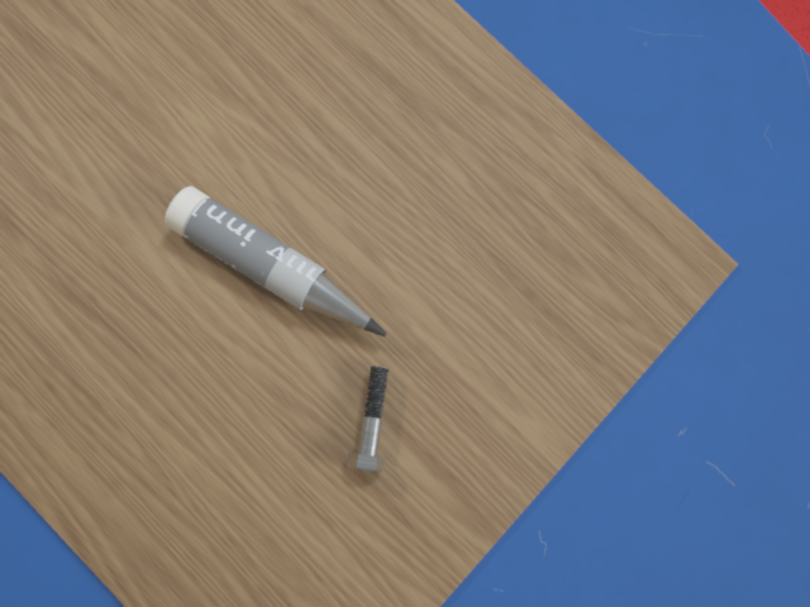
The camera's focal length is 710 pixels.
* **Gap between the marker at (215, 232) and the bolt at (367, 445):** 1.2 centimetres
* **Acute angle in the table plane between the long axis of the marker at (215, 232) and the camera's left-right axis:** 31 deg
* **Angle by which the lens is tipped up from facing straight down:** 16 deg
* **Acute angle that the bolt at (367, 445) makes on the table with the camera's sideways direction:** 82 deg
